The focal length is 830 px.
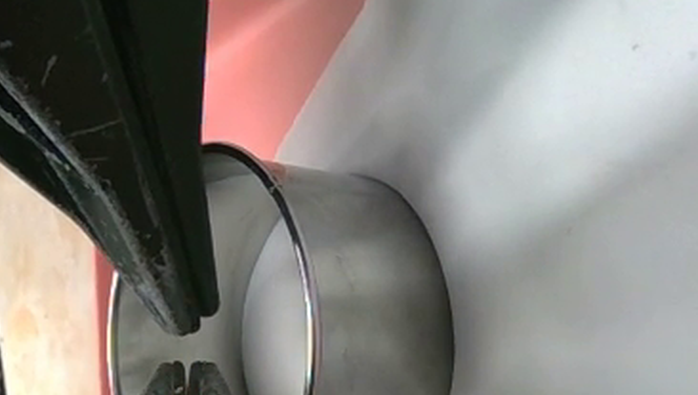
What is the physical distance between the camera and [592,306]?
12.2 cm

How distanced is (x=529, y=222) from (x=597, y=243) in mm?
12

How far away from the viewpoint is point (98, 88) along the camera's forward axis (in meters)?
0.11

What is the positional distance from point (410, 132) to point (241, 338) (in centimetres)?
6.6

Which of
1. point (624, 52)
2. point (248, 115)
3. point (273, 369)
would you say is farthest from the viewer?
point (248, 115)

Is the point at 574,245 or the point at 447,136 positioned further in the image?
the point at 447,136

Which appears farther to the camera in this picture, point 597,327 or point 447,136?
point 447,136

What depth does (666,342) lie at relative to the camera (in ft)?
0.37

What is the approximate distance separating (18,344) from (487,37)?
0.791ft

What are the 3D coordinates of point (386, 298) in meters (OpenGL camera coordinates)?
(0.006, -0.017, -0.138)

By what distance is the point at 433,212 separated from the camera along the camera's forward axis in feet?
0.49

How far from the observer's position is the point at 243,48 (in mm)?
206

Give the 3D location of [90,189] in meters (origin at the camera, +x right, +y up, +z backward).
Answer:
(-0.044, 0.001, -0.136)

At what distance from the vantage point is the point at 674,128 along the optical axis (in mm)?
111

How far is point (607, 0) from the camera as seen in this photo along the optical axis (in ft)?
0.39

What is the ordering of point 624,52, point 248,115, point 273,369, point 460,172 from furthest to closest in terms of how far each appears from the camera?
point 248,115, point 273,369, point 460,172, point 624,52

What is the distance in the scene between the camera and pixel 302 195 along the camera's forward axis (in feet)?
0.46

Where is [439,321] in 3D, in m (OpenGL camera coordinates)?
(0.015, -0.022, -0.146)

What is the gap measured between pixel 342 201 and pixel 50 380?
0.595 feet

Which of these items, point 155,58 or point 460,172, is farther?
point 460,172

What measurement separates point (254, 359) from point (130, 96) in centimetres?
8.4

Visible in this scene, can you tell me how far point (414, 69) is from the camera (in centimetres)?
15.3
